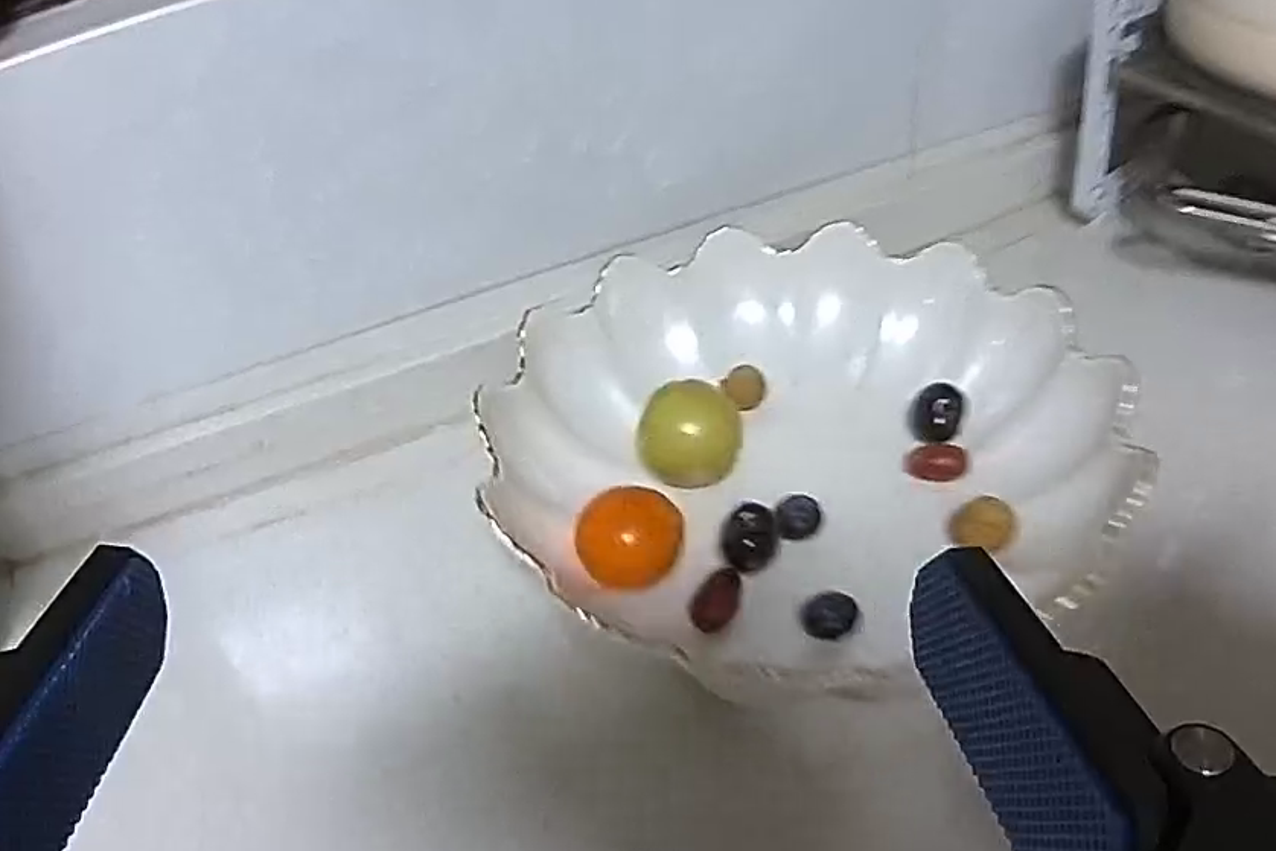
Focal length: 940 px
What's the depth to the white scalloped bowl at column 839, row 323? The distance between the lens and the white scalloped bowl at column 839, row 323 is 18.4 inches.
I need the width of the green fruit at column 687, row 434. The green fruit at column 687, row 434 is approximately 1.8 inches in width.
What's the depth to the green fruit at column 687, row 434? Judging by eye, the green fruit at column 687, row 434 is 15.8 inches from the camera.
